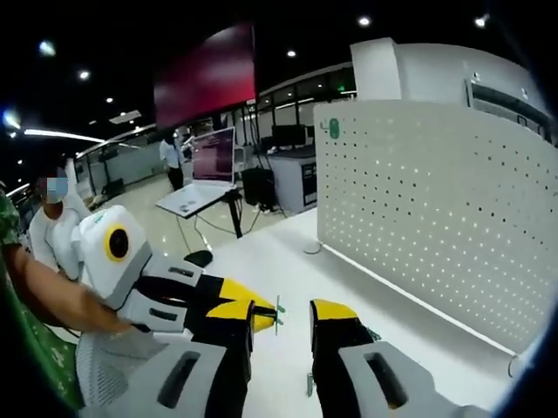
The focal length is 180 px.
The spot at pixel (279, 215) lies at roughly 254.3 cm from the camera.
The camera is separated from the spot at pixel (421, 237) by 25.7 cm.
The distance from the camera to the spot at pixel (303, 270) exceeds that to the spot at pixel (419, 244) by 17.0 cm.
